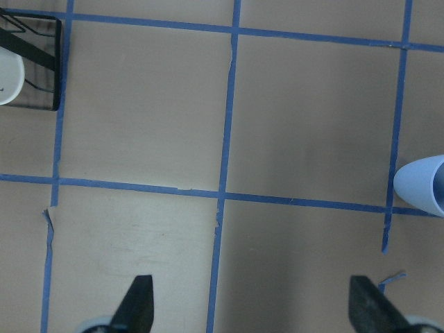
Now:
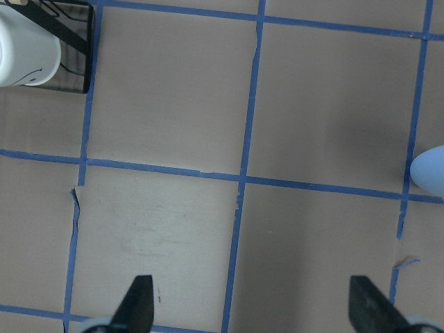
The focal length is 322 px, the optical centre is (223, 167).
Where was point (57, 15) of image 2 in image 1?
[22, 31]
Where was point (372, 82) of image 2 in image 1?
[352, 93]
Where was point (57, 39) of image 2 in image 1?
[20, 57]
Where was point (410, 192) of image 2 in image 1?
[394, 205]
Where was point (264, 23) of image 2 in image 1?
[239, 35]
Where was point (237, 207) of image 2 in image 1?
[217, 225]
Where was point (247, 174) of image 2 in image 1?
[226, 190]
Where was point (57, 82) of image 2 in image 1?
[25, 100]
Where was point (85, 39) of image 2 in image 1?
[53, 55]
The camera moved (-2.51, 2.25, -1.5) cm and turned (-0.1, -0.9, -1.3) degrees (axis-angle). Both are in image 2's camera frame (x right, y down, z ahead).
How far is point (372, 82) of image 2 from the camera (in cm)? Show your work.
Same point in image 1: (352, 93)
Lens distortion: small
Corrected for the turn = (352, 93) rotated by (0.1, 0.9, 1.3) degrees = (360, 95)
Disparity in y = 95 - 82 = 13 px
Pixels from centre = 95 - 167 = -72 px
Depth = (focal length × move down - pixels from centre × move ahead) / disparity = (322 × 2.25 - (-72) × (-1.5)) / 13 = (724.5 - 108) / 13 = 616.5 / 13 = 47.4 cm
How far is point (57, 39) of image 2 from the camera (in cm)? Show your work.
Same point in image 1: (20, 57)
Lens distortion: small
Corrected for the turn = (20, 57) rotated by (0.1, 0.9, 1.3) degrees = (29, 53)
Disparity in x = 29 - 57 = -28 px
Pixels from centre = 29 - 223 = -194 px
Depth = (focal length × move right - pixels from centre × move ahead) / disparity = (322 × (-2.51) - (-194) × (-1.5)) / (-28) = (-808.22 - 291) / (-28) = -1099.22 / (-28) = 39.3 cm
